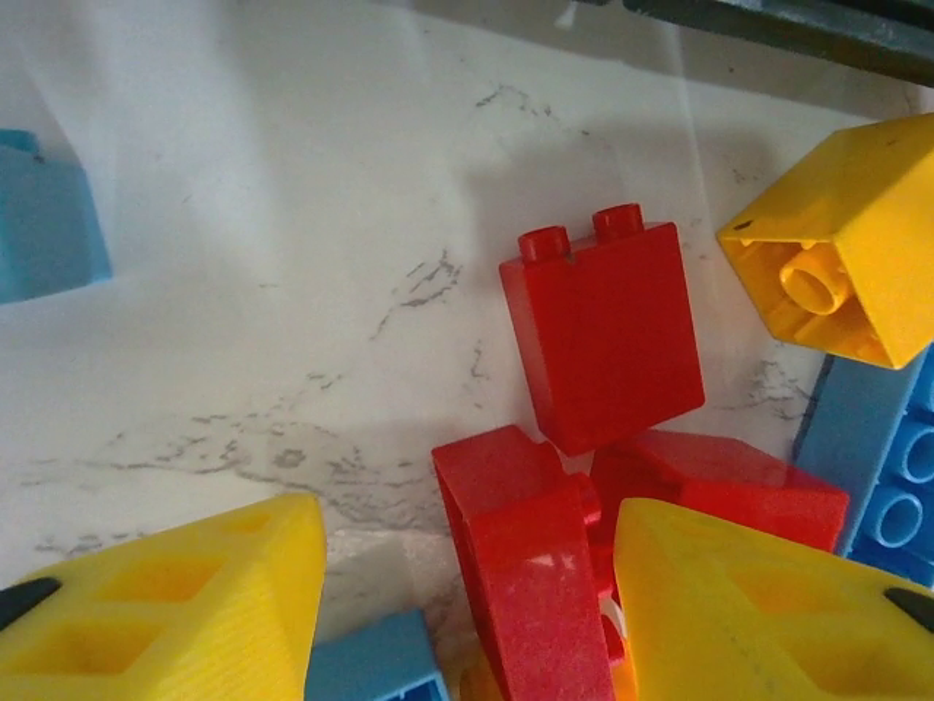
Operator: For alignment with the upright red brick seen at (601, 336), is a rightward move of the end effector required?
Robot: yes
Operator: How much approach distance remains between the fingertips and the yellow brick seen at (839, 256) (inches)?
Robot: 1.1 in
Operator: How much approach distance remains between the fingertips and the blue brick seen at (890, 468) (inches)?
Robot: 1.2 in
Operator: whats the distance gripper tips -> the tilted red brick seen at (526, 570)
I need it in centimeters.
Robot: 1.2 cm
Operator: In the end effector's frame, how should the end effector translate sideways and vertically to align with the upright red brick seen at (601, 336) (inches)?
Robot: right: 1.0 in, up: 0.9 in
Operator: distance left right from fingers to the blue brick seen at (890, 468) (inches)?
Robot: right: 3.7 in
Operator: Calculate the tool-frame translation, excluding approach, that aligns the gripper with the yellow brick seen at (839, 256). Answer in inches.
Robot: right: 2.5 in, up: 1.5 in
